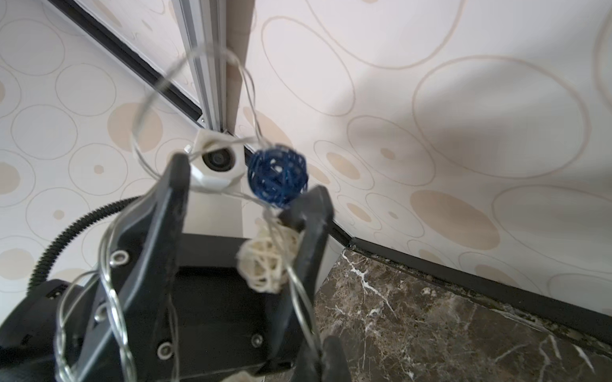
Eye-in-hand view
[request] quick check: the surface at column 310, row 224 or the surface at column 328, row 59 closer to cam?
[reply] the surface at column 310, row 224
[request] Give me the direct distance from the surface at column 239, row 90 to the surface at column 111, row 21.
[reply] 13.3 inches
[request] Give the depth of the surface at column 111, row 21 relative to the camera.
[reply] 20.9 inches
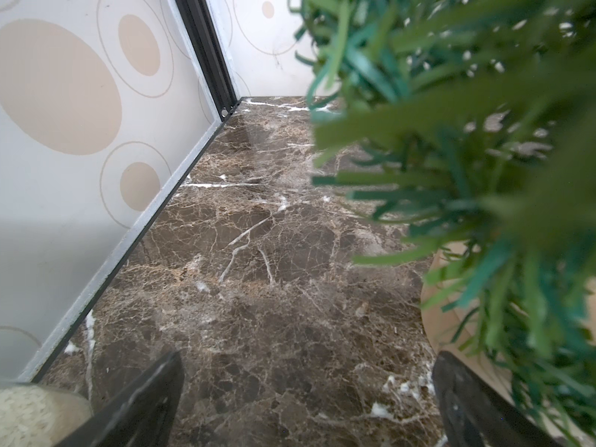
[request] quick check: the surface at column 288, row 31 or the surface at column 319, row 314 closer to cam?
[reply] the surface at column 319, row 314
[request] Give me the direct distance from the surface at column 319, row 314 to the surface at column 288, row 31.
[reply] 14.8 inches
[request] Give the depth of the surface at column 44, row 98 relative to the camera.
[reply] 9.1 inches
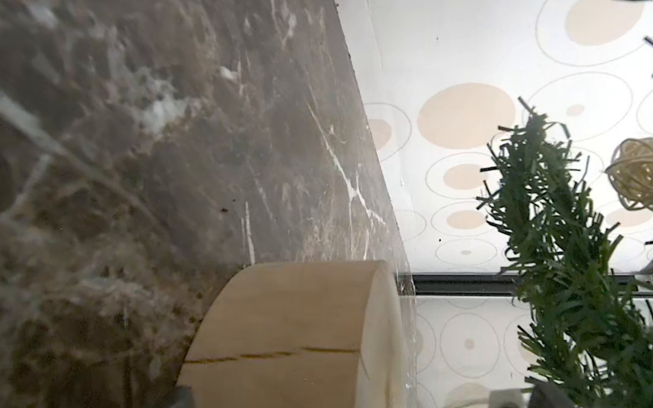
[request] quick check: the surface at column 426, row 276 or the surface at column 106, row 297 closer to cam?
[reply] the surface at column 106, row 297
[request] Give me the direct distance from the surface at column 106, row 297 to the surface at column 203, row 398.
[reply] 1.4 inches
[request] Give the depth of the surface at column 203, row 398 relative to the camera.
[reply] 4.5 inches
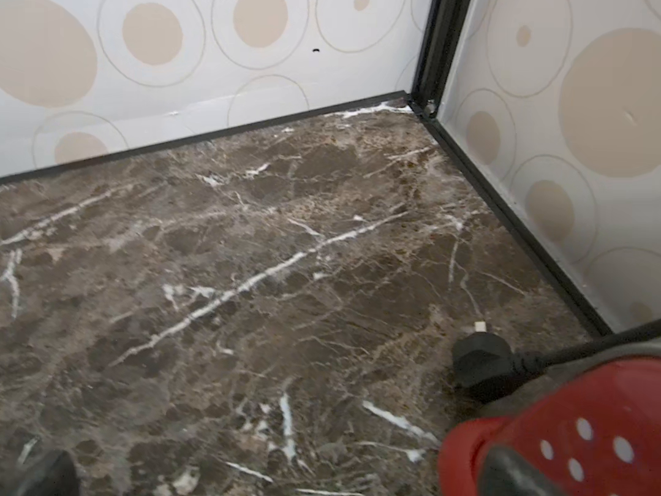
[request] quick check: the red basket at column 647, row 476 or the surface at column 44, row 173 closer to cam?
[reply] the red basket at column 647, row 476
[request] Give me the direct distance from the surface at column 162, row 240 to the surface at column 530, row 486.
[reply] 13.2 inches
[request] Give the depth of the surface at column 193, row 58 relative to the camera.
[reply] 16.6 inches
